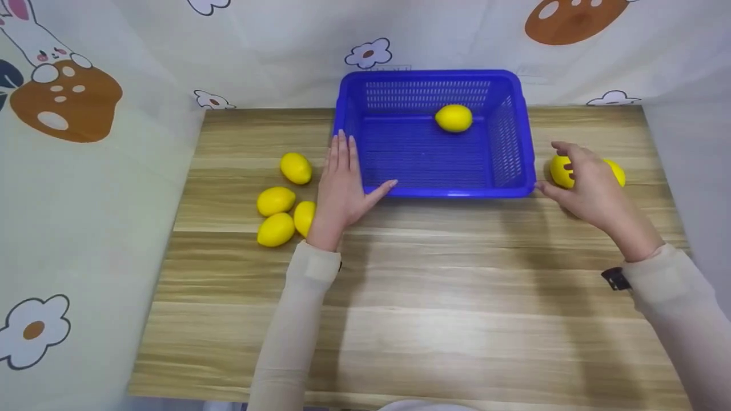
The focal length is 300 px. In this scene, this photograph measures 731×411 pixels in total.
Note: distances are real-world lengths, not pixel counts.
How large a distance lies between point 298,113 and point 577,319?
2.285ft

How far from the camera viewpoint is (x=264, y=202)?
581 mm

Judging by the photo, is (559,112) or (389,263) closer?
(389,263)

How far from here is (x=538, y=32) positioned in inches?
19.02

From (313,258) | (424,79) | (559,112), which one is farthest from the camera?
(559,112)

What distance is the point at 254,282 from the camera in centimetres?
56.7

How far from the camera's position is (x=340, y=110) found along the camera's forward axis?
0.57 meters

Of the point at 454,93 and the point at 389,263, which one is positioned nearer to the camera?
the point at 389,263

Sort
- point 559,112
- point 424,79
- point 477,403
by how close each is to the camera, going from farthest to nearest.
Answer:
1. point 559,112
2. point 424,79
3. point 477,403

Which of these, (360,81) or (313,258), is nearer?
(313,258)

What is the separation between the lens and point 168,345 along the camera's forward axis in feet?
1.76

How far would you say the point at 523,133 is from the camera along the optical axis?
0.53m

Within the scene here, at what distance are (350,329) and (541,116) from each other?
61.0 centimetres

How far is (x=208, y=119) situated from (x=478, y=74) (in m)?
0.61

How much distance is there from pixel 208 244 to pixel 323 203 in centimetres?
29.5

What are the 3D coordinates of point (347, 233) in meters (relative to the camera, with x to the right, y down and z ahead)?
(-0.047, 0.059, 0.599)

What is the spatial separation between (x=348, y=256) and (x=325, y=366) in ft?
0.63

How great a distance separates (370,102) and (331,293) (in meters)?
0.41

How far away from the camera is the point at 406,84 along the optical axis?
0.62 meters

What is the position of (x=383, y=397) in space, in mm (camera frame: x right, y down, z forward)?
(22, 317, 488)

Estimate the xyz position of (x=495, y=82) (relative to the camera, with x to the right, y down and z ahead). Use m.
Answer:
(0.248, -0.240, 0.591)

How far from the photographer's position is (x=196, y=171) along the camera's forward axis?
665mm

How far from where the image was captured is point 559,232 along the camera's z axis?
0.56 meters
